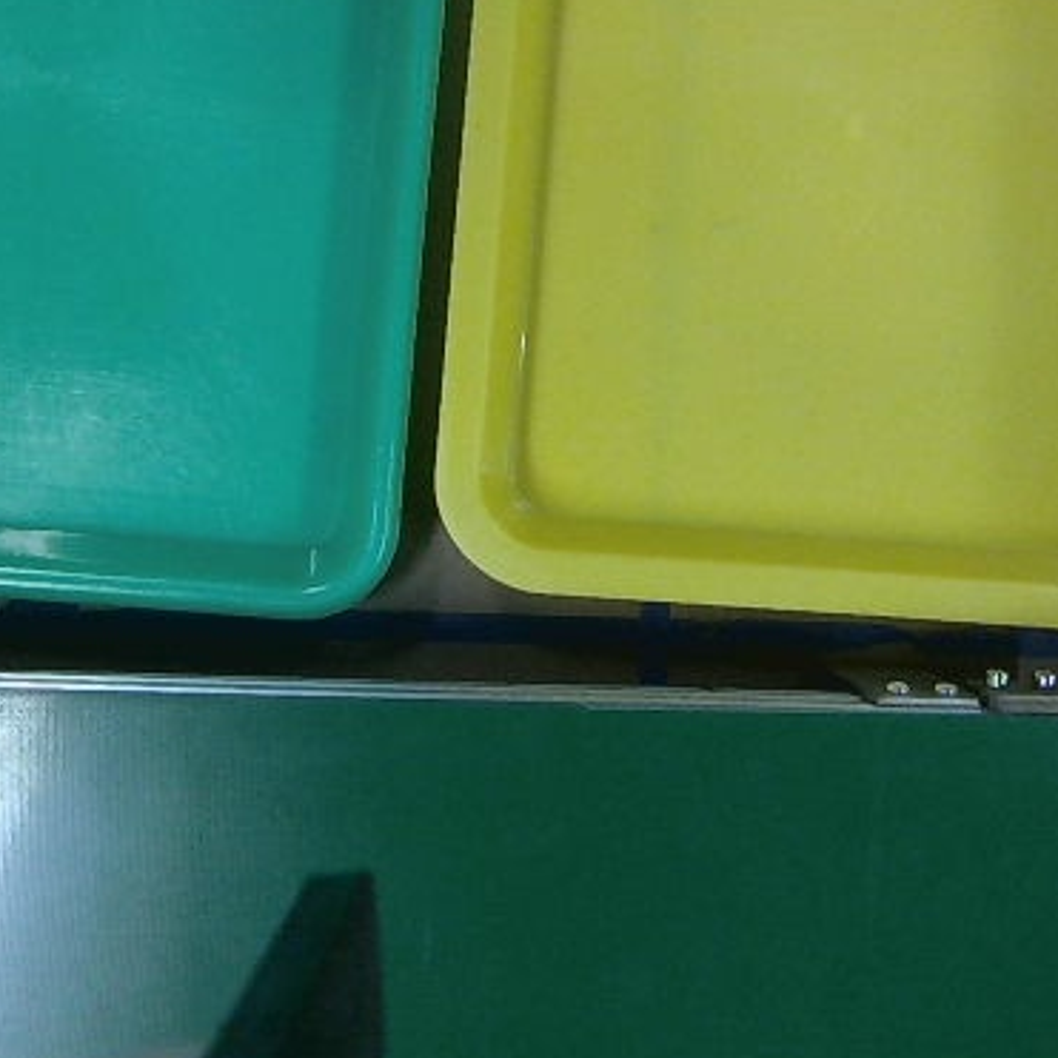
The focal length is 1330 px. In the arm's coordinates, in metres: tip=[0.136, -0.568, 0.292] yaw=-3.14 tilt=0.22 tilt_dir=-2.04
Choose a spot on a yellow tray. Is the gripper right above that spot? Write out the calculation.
Yellow tray: pixel (854, 258)
Going straight down, the gripper lands at: (637, 680)
Error right in the image: about 0.080 m
Error up in the image: about 0.137 m
Image right, in the arm's axes = (cos(yaw), sin(yaw)) = (cos(-3.14), sin(-3.14)) = (-1.000, -0.002)
Image up, in the arm's axes = (-sin(yaw), cos(yaw)) = (0.002, -1.000)
Move = error right * image right + error up * image up = 0.080 * (-1.000, -0.002) + 0.137 * (0.002, -1.000) = (-0.080, -0.137) m
Target = tip + move = (0.136, -0.568) + (-0.080, -0.137) = (0.056, -0.705) m
Length of the move = sqrt((-0.080)^2 + (-0.137)^2) = 0.159 m
Lined up (within 0.02 m)? 0.159 >= 0.02, so no
